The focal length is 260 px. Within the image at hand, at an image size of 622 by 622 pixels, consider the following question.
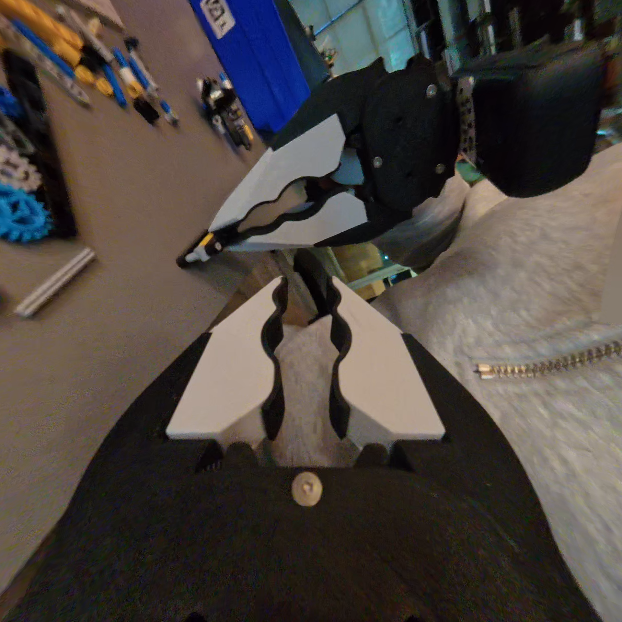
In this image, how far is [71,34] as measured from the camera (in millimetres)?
143

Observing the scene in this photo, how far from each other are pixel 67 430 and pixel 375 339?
0.369 feet

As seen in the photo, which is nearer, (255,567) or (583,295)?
(255,567)

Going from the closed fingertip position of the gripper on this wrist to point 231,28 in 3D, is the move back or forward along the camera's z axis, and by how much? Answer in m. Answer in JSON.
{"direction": "forward", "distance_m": 0.208}

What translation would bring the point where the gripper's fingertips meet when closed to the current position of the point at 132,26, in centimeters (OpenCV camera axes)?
(-14.6, -21.8, 6.1)

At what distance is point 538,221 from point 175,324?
25.9 centimetres

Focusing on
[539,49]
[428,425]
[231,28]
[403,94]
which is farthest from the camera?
[231,28]

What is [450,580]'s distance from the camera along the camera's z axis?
0.131ft

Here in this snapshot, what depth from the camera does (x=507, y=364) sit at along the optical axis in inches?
6.11

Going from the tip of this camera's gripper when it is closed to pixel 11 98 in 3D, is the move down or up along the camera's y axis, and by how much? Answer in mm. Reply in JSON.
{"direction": "up", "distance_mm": 70}

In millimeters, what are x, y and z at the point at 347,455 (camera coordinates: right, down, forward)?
(24, 95, 171)

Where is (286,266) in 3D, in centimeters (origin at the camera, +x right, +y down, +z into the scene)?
(-3.6, -6.5, 38.6)

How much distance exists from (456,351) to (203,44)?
484 mm

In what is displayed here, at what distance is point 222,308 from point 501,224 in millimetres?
234

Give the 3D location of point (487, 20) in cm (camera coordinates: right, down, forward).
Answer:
(209.0, -343.5, 308.7)

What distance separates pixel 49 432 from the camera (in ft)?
0.28

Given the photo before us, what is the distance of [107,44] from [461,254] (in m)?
0.30

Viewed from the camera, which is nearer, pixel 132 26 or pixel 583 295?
pixel 583 295

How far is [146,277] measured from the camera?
0.467 ft

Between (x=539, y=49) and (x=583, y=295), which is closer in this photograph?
(x=539, y=49)

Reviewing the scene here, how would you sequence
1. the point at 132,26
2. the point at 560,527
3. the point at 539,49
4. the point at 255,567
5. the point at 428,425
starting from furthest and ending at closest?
the point at 132,26, the point at 560,527, the point at 539,49, the point at 428,425, the point at 255,567

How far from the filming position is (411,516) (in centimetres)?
4.7

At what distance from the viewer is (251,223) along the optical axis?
293 mm

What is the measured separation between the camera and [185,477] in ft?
0.18

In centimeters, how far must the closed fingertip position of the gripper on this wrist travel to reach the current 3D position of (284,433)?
10.9

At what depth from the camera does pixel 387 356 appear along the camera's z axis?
8.6cm

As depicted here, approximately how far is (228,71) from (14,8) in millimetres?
347
